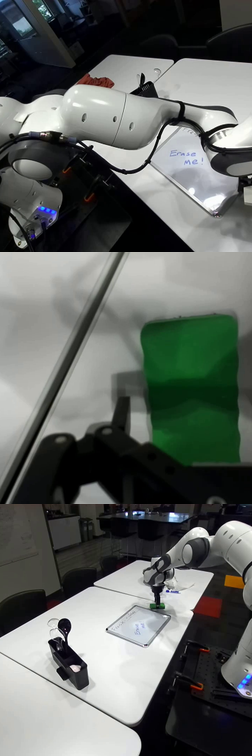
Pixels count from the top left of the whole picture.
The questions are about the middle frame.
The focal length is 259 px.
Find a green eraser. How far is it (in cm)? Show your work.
Location: (194, 356)
Edges: (146, 391), (237, 387)
Size in the image = √((237 − 146)² + (391 − 387)²) = 91 px
Physical size ≈ 5.7 cm
Distance = focal length × physical size / size in the image = 259 × 5.7 / 91 = 16.2 cm
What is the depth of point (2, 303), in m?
0.168
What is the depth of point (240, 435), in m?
0.186
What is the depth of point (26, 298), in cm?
16.7
